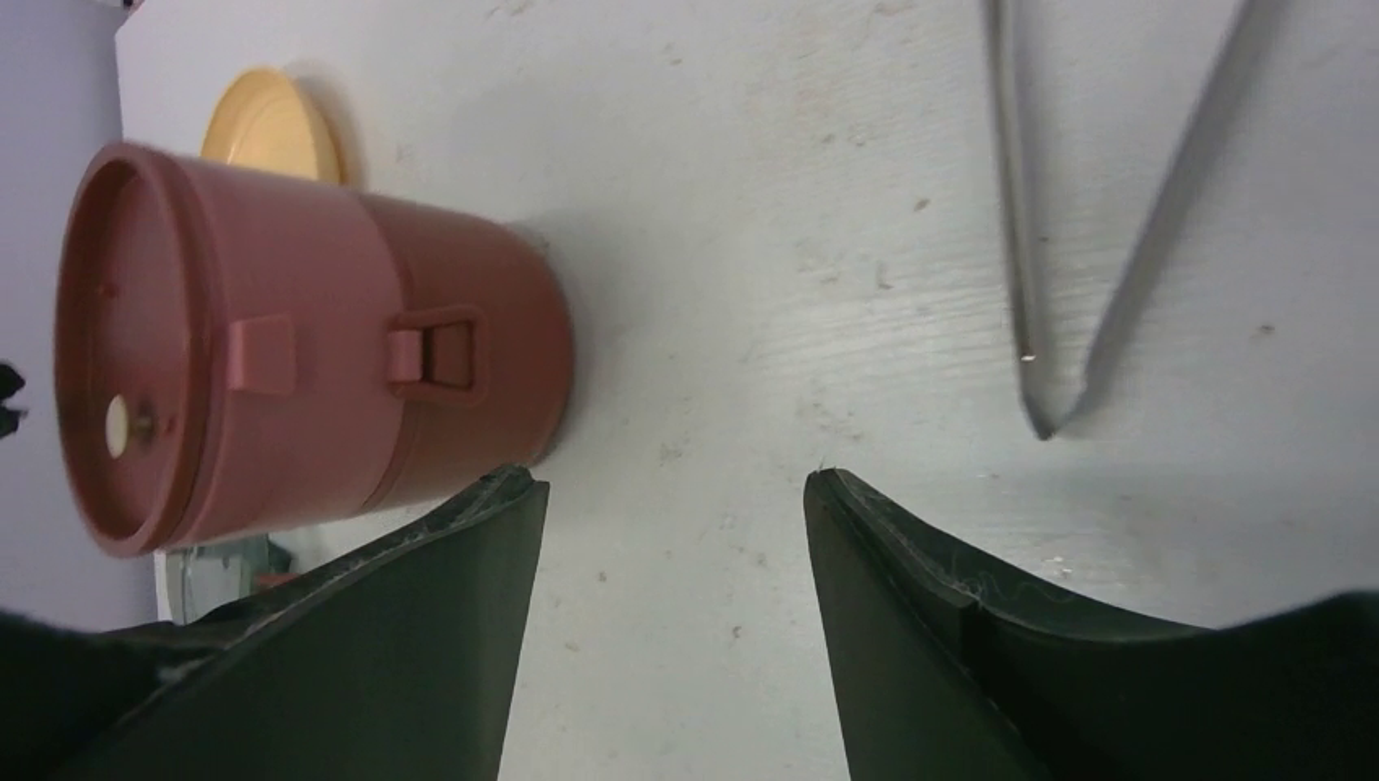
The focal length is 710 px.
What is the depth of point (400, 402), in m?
0.259
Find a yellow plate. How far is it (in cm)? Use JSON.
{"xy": [265, 134], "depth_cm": 52.0}
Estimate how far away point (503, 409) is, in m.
0.299
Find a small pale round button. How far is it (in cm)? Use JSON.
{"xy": [117, 414], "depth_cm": 24.6}
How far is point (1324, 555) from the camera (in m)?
0.187
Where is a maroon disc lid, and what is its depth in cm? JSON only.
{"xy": [130, 342], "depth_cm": 26.0}
